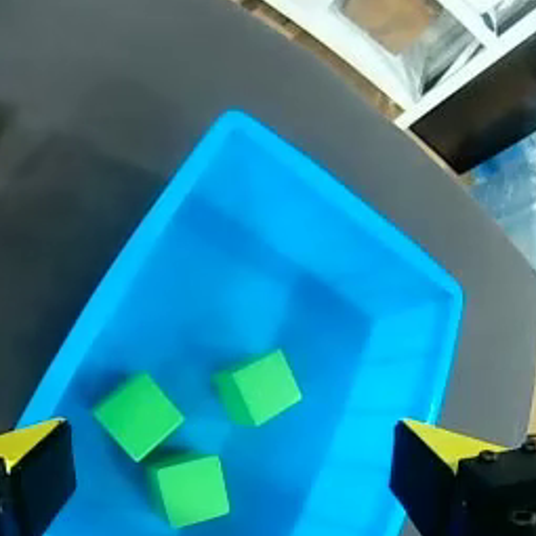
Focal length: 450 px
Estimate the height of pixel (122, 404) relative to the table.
~3.1cm
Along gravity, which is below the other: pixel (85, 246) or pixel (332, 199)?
pixel (85, 246)
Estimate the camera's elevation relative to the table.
~22.9cm
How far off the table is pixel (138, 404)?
~3.2cm
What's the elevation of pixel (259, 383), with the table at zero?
~3.8cm
